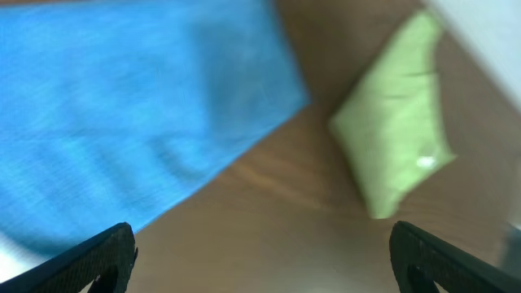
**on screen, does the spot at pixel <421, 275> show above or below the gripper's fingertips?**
Below.

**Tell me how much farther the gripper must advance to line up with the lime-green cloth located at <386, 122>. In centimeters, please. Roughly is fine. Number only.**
26

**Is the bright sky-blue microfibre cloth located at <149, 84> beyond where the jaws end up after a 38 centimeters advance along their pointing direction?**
No.

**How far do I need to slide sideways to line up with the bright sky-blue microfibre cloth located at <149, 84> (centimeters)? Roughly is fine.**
10 left

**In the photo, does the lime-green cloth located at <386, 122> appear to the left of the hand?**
No.

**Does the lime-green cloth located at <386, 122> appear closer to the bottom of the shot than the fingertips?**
No.

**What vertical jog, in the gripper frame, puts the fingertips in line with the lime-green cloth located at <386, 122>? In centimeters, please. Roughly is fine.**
5 down

